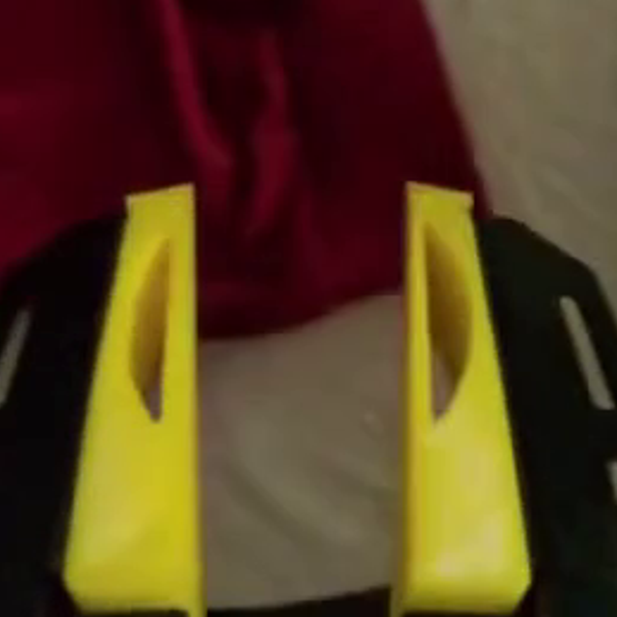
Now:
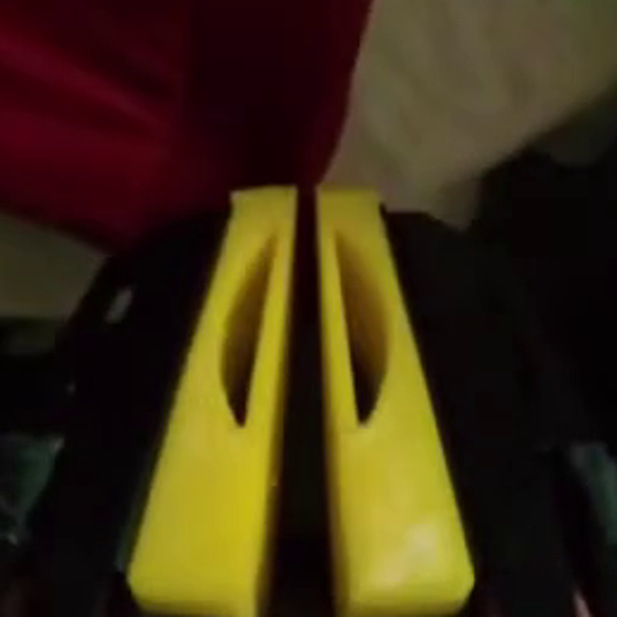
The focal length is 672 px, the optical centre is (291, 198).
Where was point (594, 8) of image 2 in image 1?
out of view
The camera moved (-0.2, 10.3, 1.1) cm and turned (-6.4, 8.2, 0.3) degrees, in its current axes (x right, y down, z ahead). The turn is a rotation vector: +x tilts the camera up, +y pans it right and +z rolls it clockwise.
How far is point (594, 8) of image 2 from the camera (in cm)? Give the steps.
Match in image 1: out of view, so can't triangulate
Depth by eye ≈ 22.1 cm
